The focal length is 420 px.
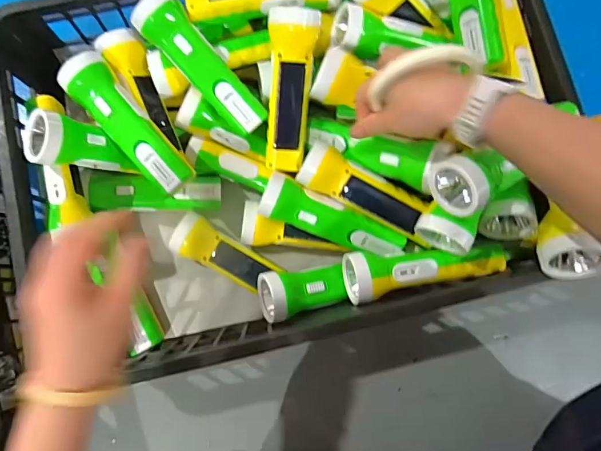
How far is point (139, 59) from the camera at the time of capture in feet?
1.471

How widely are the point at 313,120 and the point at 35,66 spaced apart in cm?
33.0

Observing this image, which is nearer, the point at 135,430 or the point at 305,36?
the point at 305,36

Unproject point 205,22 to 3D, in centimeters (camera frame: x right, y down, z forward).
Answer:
(-10.9, -23.0, 45.7)

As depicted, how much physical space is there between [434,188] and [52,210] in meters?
0.383

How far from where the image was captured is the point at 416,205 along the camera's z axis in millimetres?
444

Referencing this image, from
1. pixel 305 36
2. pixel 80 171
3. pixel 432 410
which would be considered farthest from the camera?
pixel 432 410

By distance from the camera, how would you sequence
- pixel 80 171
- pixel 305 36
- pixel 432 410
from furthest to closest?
pixel 432 410 > pixel 80 171 > pixel 305 36

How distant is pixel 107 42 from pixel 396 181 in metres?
0.351

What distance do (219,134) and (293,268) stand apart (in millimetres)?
188

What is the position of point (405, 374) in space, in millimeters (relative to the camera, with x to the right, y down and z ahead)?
(129, 184, 540)

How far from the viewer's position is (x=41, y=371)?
0.264m

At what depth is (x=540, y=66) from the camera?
458 millimetres

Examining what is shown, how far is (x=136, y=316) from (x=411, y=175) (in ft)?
1.110

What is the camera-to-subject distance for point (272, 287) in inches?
17.38

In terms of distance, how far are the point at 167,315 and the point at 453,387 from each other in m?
0.361

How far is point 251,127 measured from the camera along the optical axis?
0.446 m

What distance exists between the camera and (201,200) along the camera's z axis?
502mm

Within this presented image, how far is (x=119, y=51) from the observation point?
439 millimetres

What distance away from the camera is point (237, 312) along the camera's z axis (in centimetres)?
50.3

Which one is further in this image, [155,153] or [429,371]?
[429,371]

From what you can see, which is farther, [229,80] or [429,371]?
[429,371]

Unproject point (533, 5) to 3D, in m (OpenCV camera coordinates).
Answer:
(0.253, -0.241, 0.462)
